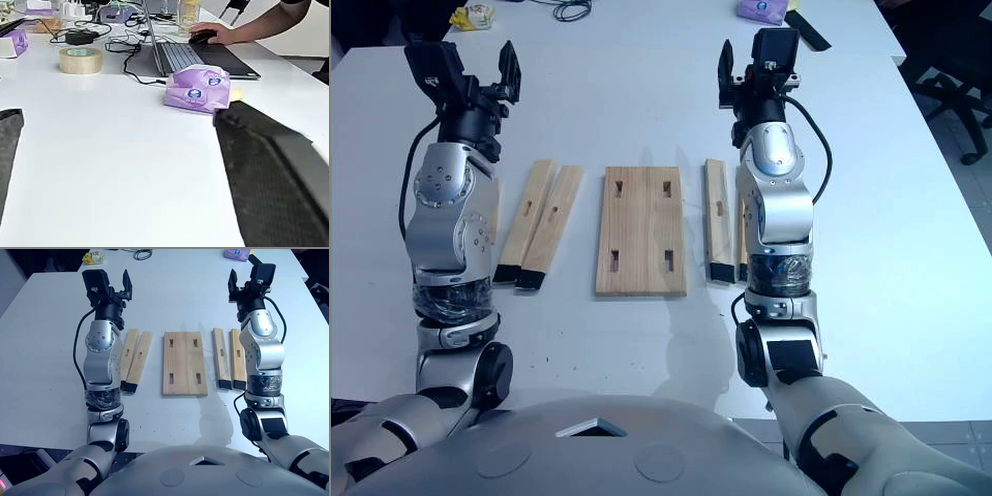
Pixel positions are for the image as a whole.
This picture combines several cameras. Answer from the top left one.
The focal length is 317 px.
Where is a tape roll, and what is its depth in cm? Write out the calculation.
Position in the image: (80, 60)
Endpoints: (59, 61), (101, 61)
Apparent span = 101 - 59 = 42 px
True span: about 10.1 cm
Depth = focal length * true span / apparent span = 317 * 10.1 / 42 = 76.2 cm
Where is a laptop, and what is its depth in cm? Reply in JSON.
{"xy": [182, 45], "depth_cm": 99.9}
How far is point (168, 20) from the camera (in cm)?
143.0
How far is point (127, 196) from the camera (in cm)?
37.4
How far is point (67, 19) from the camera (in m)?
1.281
